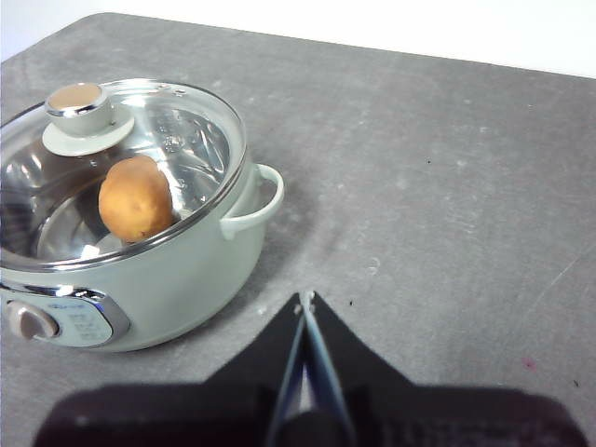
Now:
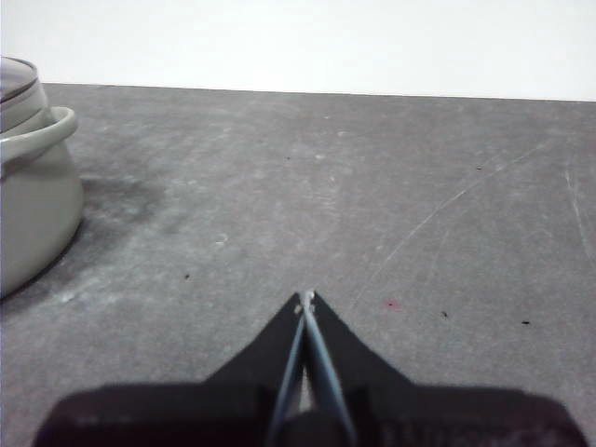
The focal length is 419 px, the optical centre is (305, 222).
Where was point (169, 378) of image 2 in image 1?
hidden
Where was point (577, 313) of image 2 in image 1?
out of view
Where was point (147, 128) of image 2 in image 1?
[289, 103]
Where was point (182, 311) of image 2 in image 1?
hidden
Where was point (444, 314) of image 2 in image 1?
[576, 383]
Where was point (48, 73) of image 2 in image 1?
[185, 12]
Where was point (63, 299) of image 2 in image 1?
[259, 311]
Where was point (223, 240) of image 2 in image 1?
[377, 265]
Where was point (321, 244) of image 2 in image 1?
[465, 284]
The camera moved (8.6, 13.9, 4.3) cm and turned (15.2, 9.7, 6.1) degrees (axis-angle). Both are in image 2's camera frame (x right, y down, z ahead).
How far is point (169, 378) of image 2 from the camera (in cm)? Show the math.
In image 1: hidden, so can't triangulate
Depth by eye: about 25.5 cm
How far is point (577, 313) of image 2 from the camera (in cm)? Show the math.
In image 1: out of view, so can't triangulate
Depth by eye: about 29.3 cm
